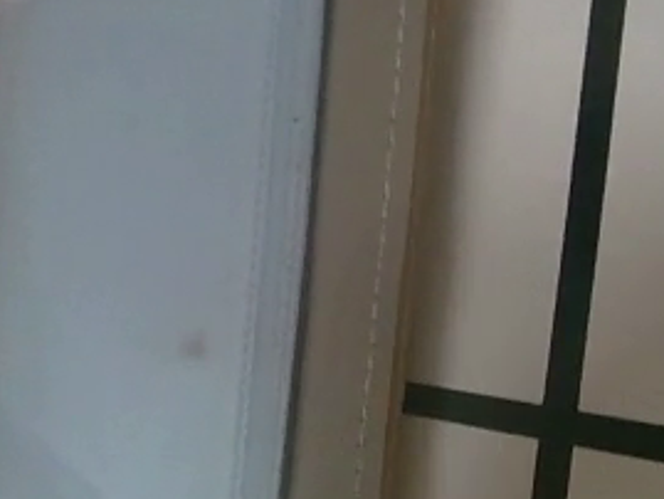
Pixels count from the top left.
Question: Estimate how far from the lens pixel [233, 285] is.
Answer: About 12.3 cm.

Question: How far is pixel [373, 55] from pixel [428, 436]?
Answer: Roughly 4.7 cm.

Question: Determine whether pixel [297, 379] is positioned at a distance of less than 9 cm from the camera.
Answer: No

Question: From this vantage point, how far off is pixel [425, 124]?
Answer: I'd say 11.9 cm.

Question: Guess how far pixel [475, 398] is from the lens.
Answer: Somewhere near 11.6 cm.

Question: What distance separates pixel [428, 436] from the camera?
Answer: The depth is 11.9 cm.

